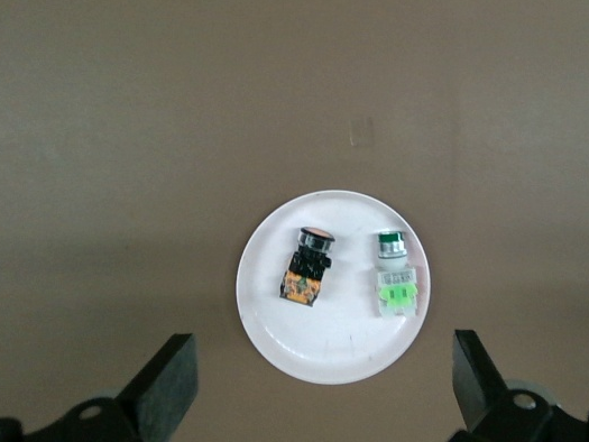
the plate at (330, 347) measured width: 7.4 inches.
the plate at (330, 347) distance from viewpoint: 16.8 inches.
